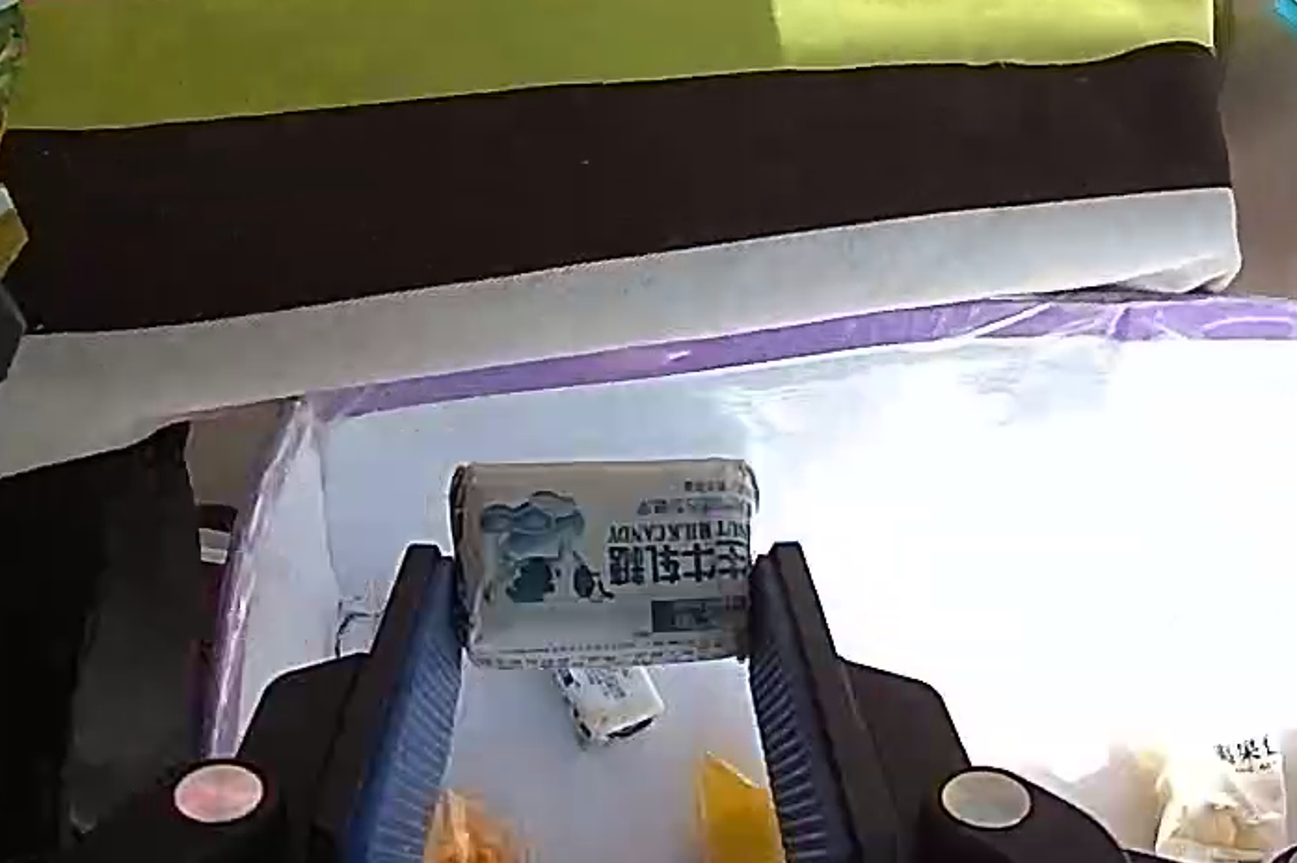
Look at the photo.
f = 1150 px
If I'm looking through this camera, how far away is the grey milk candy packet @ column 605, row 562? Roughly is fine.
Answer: About 11 centimetres from the camera.
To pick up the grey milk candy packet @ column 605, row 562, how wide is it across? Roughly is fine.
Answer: I'd estimate 3 centimetres.
